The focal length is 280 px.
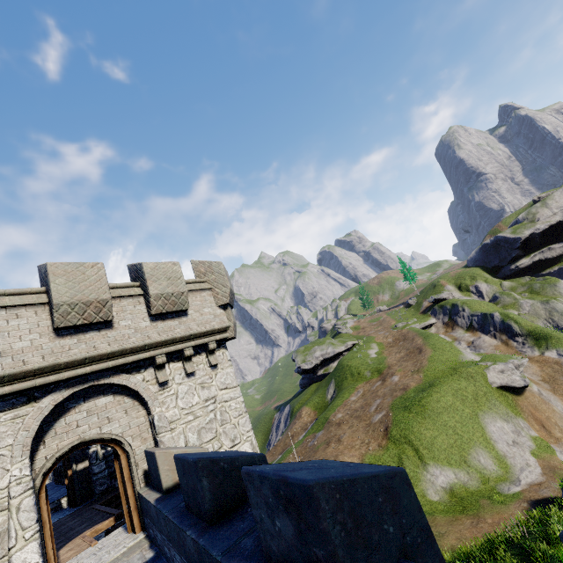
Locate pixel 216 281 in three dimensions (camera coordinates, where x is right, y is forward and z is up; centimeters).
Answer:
(-268, 1165, -2)

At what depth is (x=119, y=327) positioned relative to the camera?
8.59 m

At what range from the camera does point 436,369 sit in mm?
32969

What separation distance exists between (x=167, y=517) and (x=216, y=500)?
1.71 m

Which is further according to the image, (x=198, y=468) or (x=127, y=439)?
(x=127, y=439)

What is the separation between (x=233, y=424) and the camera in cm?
1031

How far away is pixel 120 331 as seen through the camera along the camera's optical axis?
338 inches

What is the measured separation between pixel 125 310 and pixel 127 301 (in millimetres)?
318

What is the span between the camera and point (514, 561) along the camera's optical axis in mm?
11516

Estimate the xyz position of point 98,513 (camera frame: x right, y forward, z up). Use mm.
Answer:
(-6869, 10594, -8723)

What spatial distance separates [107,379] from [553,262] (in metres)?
74.6

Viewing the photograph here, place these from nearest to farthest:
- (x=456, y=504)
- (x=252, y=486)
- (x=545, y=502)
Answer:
(x=252, y=486), (x=545, y=502), (x=456, y=504)

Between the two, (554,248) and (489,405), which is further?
(554,248)

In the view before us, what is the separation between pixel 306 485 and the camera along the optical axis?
2422 millimetres

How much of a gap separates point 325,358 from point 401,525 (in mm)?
53972

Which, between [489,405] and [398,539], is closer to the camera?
[398,539]

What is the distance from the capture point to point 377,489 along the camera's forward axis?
2.72 m

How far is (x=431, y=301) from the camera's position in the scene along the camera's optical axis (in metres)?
57.1

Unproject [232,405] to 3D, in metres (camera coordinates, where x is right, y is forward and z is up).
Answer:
(-1.84, 10.59, -4.68)

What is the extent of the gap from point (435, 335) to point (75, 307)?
44679 mm

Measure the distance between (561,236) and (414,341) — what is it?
39357mm

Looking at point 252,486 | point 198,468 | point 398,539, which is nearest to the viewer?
point 398,539

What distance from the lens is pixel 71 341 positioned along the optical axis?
301 inches
